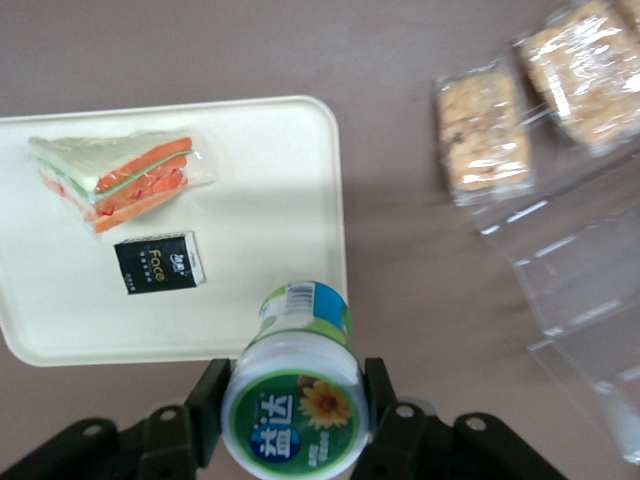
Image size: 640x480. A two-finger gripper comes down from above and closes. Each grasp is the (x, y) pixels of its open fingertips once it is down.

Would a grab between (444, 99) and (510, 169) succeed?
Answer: No

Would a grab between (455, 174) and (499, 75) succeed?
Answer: No

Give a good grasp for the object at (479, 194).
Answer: [[428, 143], [528, 127]]

